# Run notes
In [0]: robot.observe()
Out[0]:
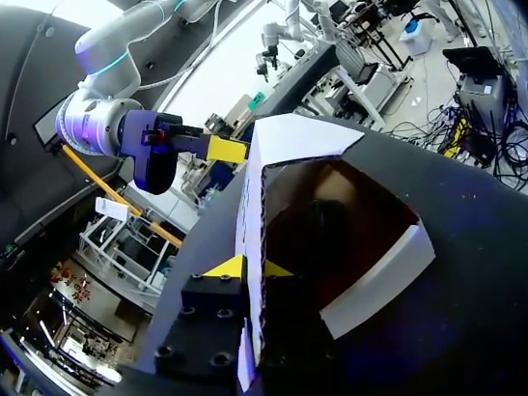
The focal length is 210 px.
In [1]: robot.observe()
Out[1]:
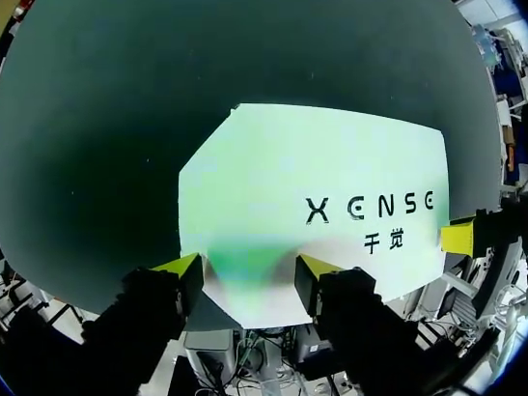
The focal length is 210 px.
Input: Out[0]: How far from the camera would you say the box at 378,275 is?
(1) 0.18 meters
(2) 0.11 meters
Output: (2) 0.11 meters
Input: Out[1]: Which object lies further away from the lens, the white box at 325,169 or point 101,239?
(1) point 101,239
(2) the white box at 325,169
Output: (1) point 101,239
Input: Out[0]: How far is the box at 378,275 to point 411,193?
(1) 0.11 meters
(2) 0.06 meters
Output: (2) 0.06 meters
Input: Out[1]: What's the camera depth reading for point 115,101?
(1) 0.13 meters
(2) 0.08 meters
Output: (1) 0.13 meters
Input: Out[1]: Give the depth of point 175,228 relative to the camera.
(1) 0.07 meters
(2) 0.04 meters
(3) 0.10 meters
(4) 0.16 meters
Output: (4) 0.16 meters
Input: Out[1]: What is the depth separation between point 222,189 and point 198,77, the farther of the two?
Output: 0.03 meters.
